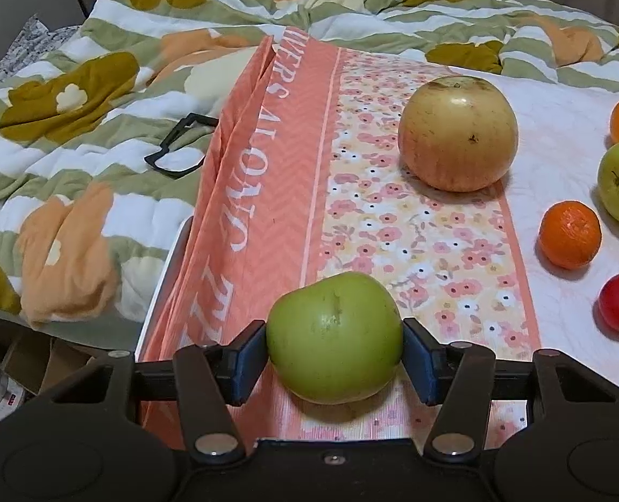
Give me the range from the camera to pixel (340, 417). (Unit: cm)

Roughly 15.7 cm

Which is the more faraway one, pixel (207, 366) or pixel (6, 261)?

Pixel (6, 261)

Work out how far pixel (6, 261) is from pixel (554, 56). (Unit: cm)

Roughly 112.5 cm

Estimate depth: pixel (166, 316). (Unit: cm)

Roughly 15.1 cm

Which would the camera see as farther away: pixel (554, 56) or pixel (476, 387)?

Pixel (554, 56)

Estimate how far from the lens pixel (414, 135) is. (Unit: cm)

Roughly 20.8 cm

